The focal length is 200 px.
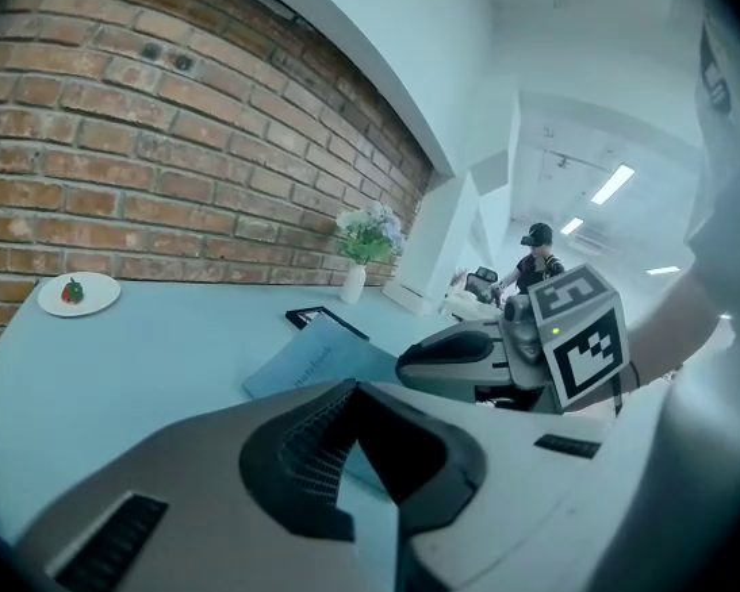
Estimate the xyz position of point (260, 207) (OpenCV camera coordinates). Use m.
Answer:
(-0.261, -0.208, 0.419)

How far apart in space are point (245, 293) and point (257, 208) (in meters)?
0.206

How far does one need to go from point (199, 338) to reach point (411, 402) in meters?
0.320

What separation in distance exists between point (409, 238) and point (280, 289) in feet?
2.423

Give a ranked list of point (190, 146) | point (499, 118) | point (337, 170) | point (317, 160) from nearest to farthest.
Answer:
point (190, 146)
point (317, 160)
point (337, 170)
point (499, 118)

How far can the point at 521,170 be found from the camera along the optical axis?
2803 millimetres

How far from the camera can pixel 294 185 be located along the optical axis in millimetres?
459

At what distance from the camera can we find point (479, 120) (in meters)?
0.753

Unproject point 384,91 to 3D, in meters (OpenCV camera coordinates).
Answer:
(0.052, -0.603, 0.433)

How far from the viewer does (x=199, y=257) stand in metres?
0.359

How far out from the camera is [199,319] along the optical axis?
0.936ft

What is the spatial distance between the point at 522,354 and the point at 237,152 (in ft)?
1.825

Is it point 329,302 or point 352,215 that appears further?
point 329,302

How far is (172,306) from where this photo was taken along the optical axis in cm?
27.5

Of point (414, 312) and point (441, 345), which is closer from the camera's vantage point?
point (441, 345)

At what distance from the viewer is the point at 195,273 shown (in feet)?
1.200

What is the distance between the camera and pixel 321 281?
0.691 metres

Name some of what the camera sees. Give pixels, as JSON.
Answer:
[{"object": "small plate", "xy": [76, 292]}]
